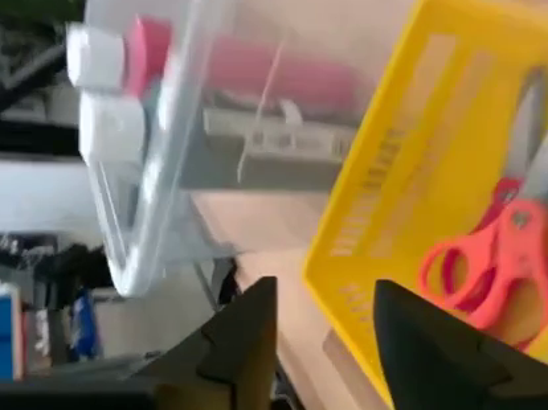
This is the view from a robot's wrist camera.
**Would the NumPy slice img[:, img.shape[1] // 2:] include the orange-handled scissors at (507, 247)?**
yes

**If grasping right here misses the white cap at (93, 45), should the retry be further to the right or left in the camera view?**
left

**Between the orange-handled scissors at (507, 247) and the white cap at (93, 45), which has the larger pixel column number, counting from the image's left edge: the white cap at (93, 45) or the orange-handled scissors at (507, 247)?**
the orange-handled scissors

